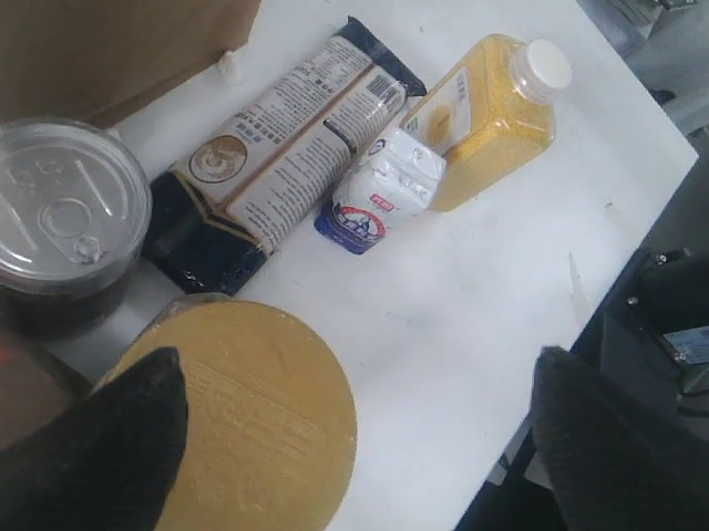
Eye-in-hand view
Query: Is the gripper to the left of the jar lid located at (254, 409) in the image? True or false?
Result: False.
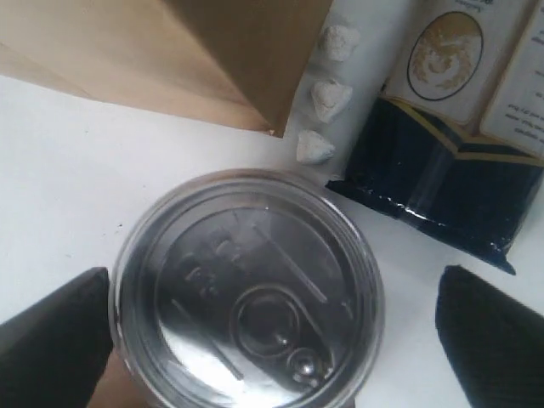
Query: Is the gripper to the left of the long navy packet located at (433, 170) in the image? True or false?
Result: True.
